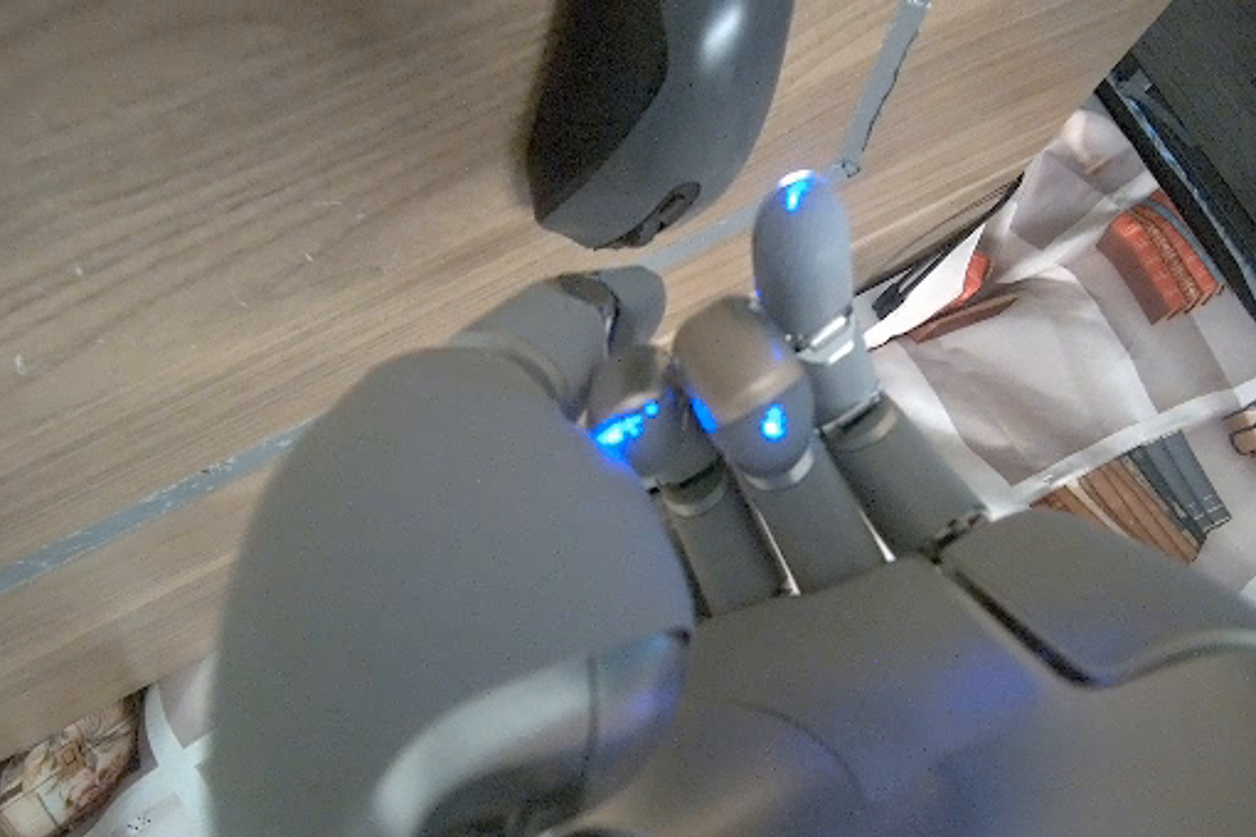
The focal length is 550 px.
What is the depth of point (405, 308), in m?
0.218
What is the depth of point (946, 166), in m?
0.356
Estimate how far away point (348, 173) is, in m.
0.156
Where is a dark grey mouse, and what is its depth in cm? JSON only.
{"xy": [661, 65], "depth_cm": 13.8}
